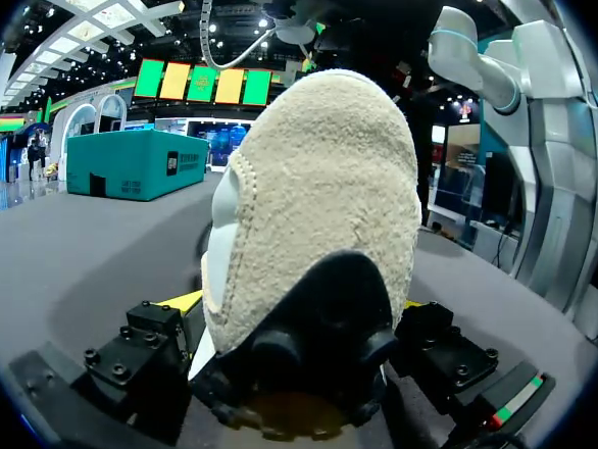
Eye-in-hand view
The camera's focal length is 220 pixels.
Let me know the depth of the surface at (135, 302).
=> roughly 11 cm
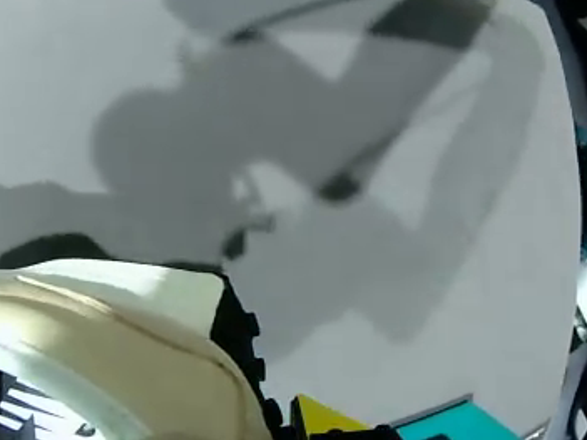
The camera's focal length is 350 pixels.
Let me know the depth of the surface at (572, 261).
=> roughly 46 cm
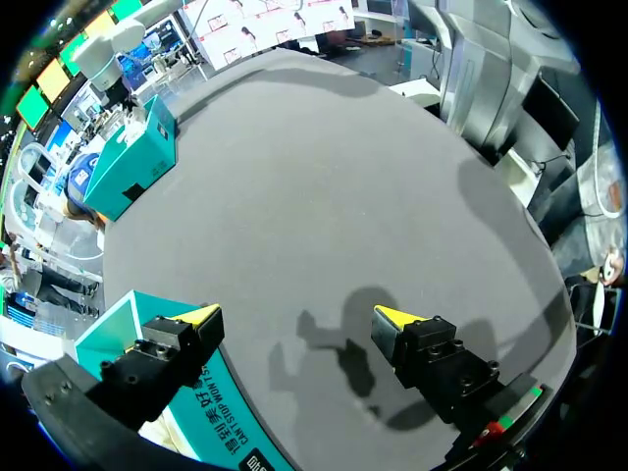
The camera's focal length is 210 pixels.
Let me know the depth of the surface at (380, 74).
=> roughly 175 cm
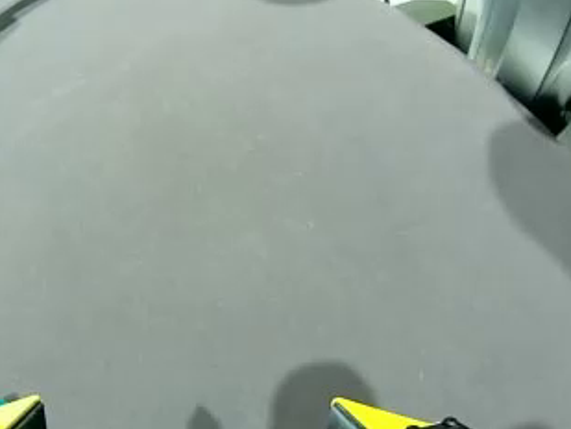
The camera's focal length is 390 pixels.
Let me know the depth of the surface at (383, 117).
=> roughly 38 cm
